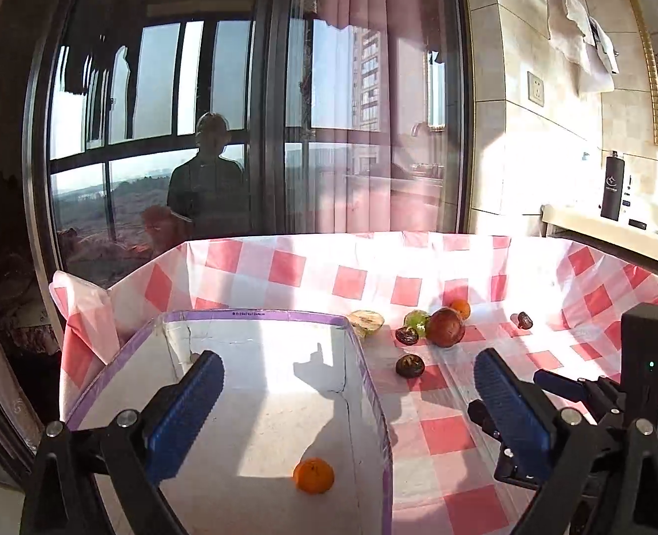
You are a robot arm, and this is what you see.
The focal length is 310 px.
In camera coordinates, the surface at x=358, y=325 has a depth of 0.502 m.
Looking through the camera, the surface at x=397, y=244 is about 0.535 m away.
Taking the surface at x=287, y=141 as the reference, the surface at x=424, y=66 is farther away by 0.112 m.
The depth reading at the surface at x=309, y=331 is 0.363 m.
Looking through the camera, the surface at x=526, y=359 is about 0.421 m away.
